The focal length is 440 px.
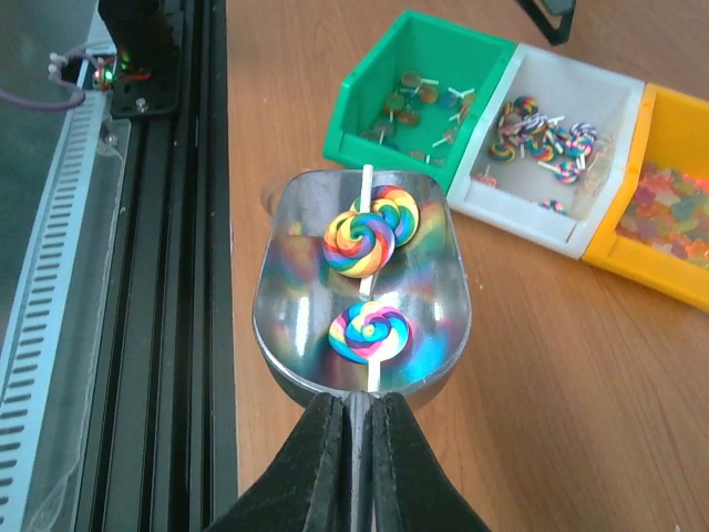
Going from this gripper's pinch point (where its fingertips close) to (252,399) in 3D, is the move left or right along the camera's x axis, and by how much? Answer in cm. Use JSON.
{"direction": "left", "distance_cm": 7.5}

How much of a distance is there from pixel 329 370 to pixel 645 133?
372mm

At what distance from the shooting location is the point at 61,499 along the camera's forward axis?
273 millimetres

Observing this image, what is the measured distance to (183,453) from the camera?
298mm

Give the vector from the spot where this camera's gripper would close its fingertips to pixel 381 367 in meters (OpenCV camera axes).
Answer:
(0.006, -0.005, 0.027)

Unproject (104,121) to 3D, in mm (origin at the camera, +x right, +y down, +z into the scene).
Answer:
(-265, -152, 456)

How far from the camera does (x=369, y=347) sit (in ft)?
0.42

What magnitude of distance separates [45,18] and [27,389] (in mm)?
498

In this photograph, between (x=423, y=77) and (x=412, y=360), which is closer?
(x=412, y=360)

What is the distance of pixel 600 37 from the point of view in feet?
1.88

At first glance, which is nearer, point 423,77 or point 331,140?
point 331,140

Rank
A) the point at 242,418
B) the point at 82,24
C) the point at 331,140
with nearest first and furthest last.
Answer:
the point at 242,418 < the point at 331,140 < the point at 82,24

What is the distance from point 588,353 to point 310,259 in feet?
0.94

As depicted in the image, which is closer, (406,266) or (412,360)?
(412,360)

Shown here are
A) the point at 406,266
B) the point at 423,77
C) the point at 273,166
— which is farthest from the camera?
the point at 423,77

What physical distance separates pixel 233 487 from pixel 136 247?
0.708ft

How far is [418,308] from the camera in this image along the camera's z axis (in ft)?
0.43

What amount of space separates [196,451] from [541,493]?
0.24 meters

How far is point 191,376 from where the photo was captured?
32.6cm

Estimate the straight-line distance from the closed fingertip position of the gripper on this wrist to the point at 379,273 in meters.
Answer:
0.06

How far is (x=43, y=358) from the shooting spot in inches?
12.68

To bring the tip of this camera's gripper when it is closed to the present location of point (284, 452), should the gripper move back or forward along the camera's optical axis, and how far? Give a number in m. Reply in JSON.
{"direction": "back", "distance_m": 0.027}

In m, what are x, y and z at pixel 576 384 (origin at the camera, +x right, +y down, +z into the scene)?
(0.168, 0.090, 0.327)

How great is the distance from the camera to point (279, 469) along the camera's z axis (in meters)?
0.06

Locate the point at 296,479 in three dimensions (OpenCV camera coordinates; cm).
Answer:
(-0.8, 3.0, 6.0)

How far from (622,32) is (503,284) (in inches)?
17.93

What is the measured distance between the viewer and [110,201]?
40.2 cm
